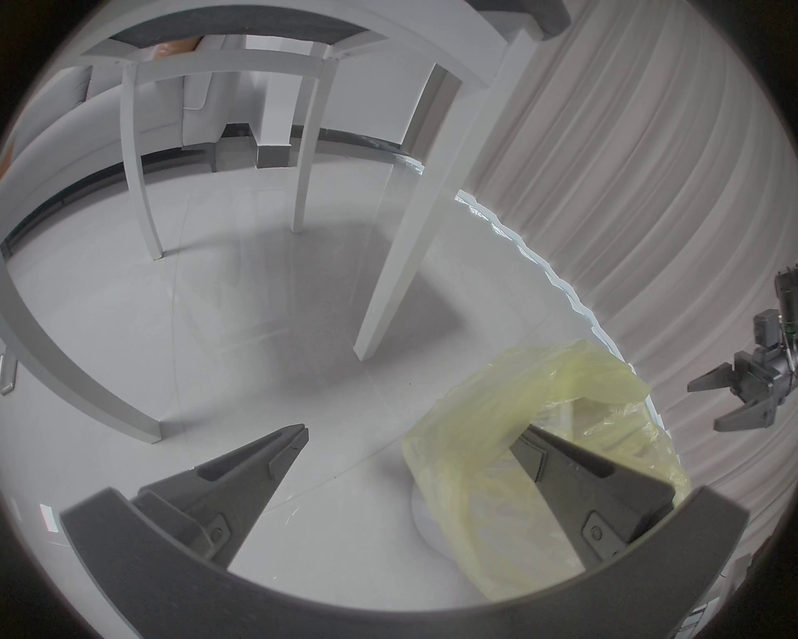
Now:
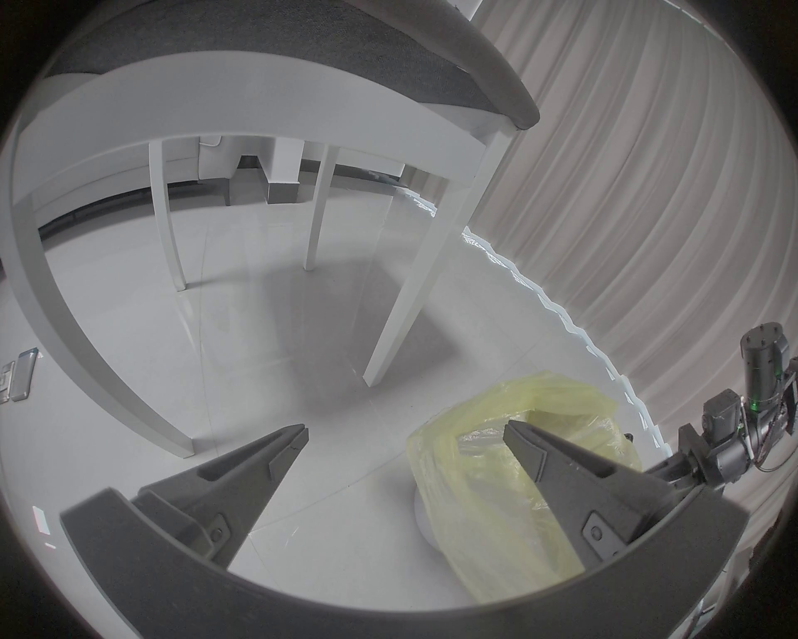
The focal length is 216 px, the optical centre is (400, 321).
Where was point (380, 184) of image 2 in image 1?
[380, 151]
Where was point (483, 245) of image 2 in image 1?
[489, 216]
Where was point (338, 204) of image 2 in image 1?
[335, 169]
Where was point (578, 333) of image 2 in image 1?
[584, 314]
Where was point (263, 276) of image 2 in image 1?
[246, 240]
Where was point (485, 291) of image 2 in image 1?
[491, 262]
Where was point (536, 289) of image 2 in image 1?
[543, 264]
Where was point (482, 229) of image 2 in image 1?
[488, 200]
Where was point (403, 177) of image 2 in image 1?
[404, 144]
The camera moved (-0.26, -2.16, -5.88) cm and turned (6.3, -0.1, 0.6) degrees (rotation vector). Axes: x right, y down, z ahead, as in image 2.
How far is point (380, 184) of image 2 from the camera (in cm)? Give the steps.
In image 1: (380, 151)
Lens distortion: too large to triangulate
Estimated depth ≈ 173.8 cm
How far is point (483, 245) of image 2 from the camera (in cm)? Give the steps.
In image 1: (489, 216)
Lens distortion: too large to triangulate
Estimated depth ≈ 139.4 cm
